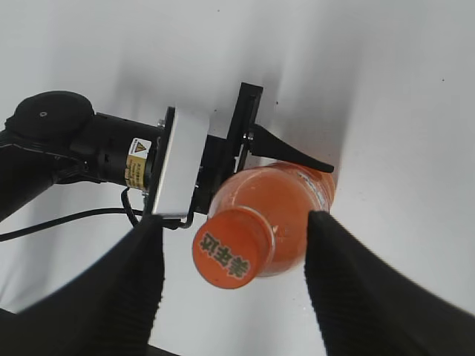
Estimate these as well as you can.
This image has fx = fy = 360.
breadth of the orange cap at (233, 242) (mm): 41
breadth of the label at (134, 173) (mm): 18
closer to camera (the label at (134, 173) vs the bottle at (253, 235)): bottle
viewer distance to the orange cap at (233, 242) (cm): 17.2
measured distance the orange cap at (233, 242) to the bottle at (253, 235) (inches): 0.4
